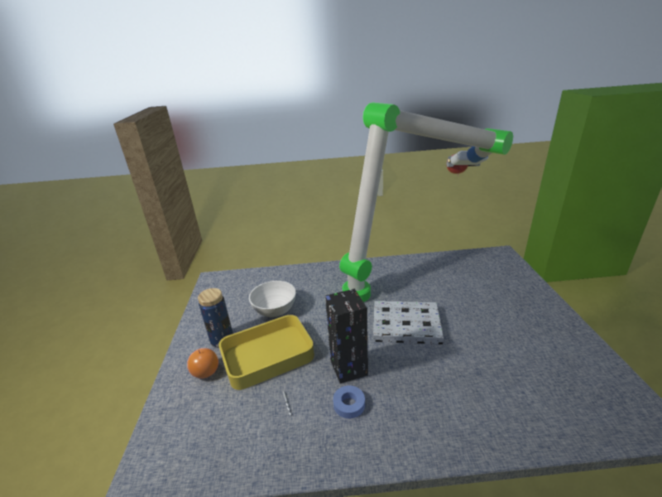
Prompt: What's the depth of the bowl at (272, 298) in this frame, in inches?
Response: 43.1 inches.

Prompt: Tell me how far it is between the tray at (266, 351) and the jar at (214, 315). Report lengths in inches.
Response: 6.1 inches.

Prompt: Please tell me the depth of the tray at (266, 351) as seen from the camera. Report lengths in inches.
Response: 36.3 inches.

Prompt: I want to know how far the bowl at (272, 298) is from the spot at (587, 177). Report lengths in inches.
Response: 79.2 inches.

Prompt: Along the viewing direction, how far away is the spot at (643, 128), in inches?
Response: 79.1 inches.

